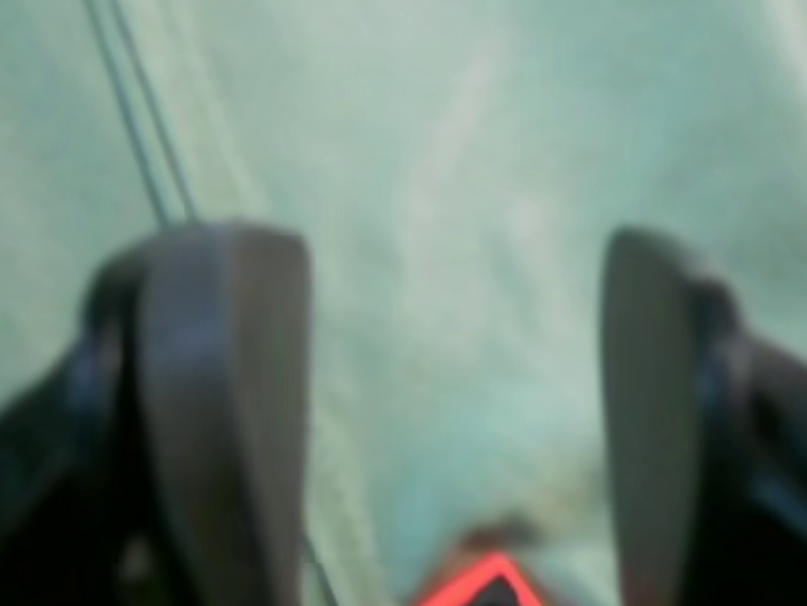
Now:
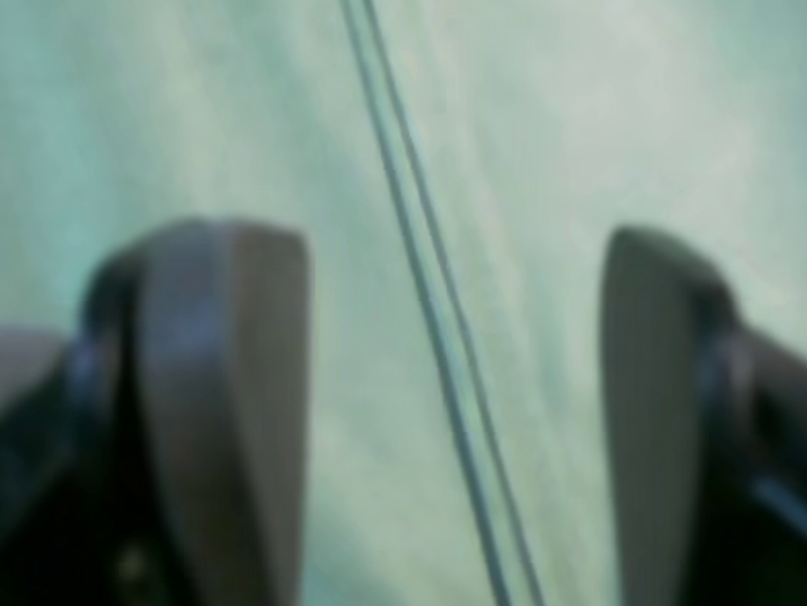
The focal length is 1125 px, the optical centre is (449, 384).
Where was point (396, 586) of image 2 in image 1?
hidden
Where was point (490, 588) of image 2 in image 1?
hidden
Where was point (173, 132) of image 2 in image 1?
out of view
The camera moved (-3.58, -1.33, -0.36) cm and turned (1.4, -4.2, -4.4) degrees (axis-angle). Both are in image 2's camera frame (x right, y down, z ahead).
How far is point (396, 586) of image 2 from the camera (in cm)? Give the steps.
Same point in image 1: hidden, so can't triangulate
Estimated depth ≈ 24.0 cm
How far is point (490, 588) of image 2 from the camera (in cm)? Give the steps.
Same point in image 1: hidden, so can't triangulate
Estimated depth ≈ 24.4 cm
